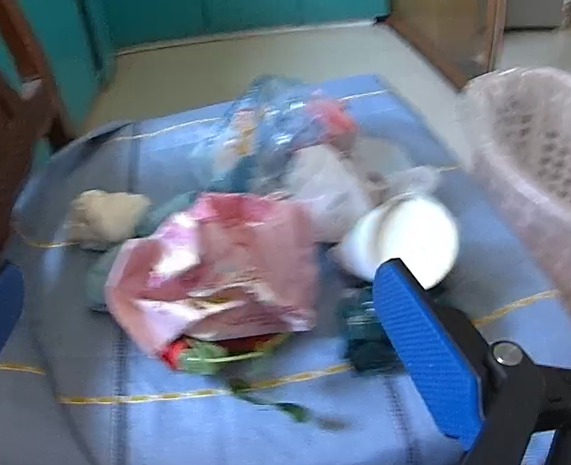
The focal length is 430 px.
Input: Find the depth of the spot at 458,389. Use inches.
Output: It's roughly 3.1 in from the lens.
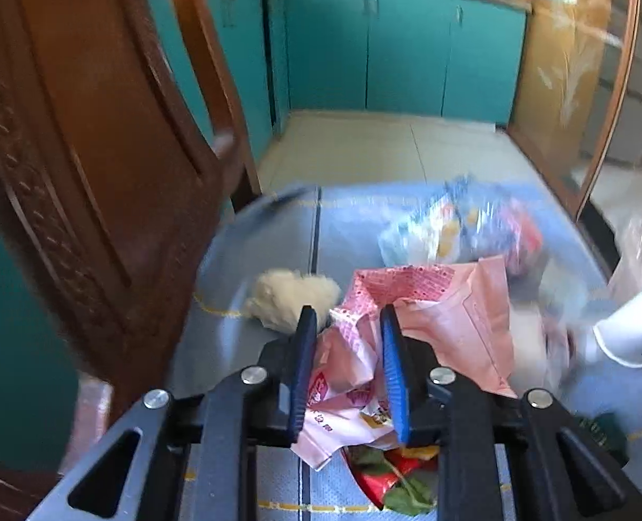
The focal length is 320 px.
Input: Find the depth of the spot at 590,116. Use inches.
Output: It's roughly 31.0 in from the lens.
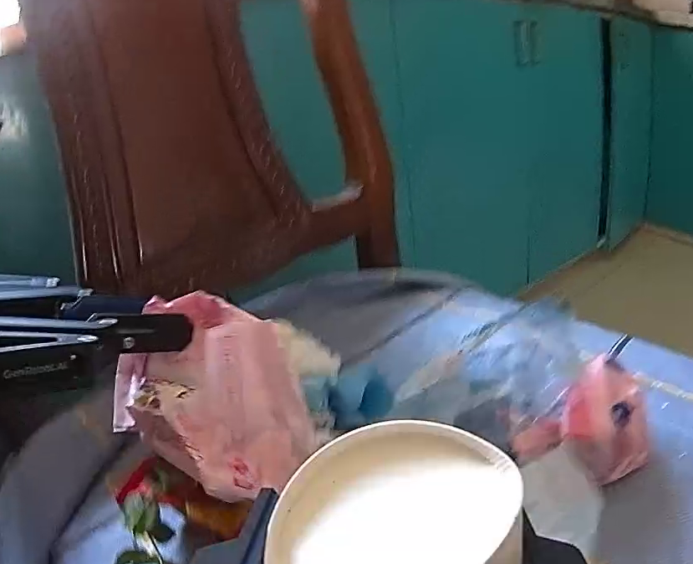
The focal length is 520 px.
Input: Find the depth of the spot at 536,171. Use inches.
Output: It's roughly 43.6 in from the lens.
